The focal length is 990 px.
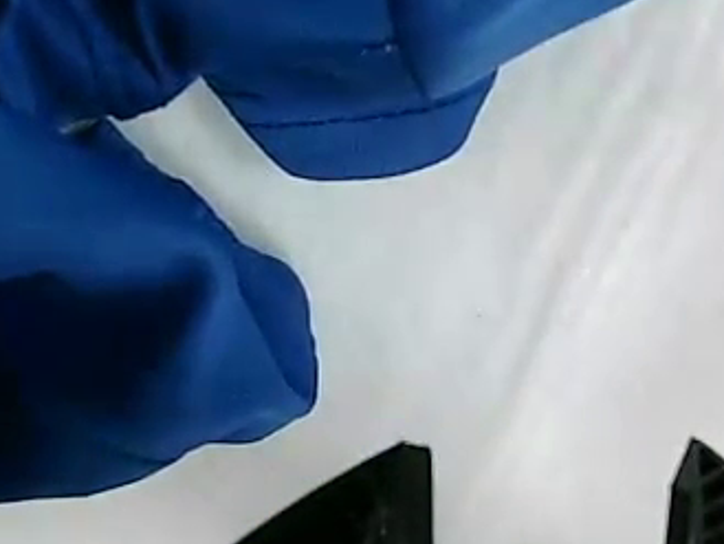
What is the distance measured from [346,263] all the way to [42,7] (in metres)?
0.08

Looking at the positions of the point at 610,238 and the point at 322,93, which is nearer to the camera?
the point at 322,93

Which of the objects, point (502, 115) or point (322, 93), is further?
point (502, 115)

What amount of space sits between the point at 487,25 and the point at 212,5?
3.7 cm

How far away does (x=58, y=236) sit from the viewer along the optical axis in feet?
0.41

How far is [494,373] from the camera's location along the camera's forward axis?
0.676 feet

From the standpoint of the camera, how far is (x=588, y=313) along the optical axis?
198 mm

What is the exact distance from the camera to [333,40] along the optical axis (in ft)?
0.46

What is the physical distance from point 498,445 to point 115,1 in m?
0.12

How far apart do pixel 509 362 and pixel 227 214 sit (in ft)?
0.21

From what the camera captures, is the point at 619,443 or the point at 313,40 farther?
the point at 619,443

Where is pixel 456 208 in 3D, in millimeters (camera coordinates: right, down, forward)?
(18, -12, 190)

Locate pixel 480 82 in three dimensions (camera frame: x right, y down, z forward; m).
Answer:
(0.018, -0.029, 0.154)

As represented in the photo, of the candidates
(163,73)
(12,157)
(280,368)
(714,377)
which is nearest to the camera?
(12,157)

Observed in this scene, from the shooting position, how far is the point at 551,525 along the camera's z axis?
0.22 meters

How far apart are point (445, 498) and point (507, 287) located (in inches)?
2.18

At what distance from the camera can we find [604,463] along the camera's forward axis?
215 millimetres

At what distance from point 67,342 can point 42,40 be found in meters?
0.04

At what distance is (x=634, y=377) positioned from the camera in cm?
20.4

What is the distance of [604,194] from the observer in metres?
0.19

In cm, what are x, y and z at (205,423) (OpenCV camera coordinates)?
(-2.5, 2.4, 15.9)

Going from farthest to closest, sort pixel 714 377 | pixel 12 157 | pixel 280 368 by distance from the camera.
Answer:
pixel 714 377
pixel 280 368
pixel 12 157

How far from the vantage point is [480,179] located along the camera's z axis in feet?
0.61
